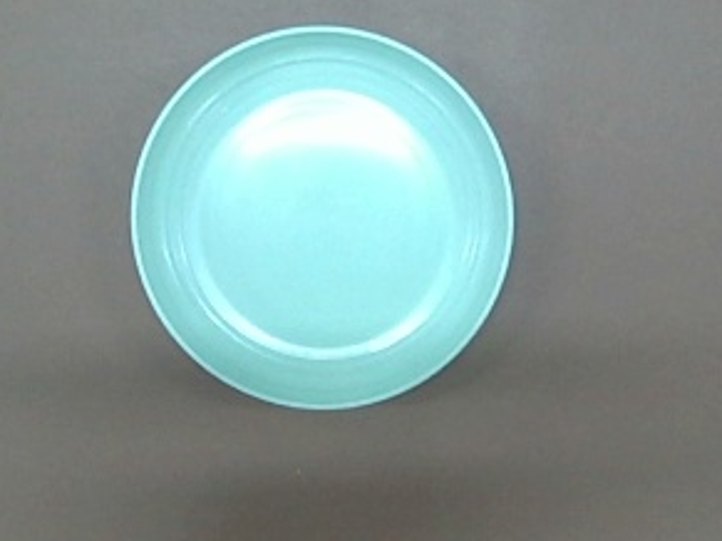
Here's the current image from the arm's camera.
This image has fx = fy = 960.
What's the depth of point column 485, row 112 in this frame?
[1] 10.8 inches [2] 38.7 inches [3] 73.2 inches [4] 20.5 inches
[4]
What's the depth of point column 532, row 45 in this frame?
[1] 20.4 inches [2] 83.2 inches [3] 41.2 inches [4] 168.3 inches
[1]
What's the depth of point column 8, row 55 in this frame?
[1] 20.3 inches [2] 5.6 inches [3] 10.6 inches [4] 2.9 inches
[1]
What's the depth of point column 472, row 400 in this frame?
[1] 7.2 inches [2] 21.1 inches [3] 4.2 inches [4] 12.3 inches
[2]
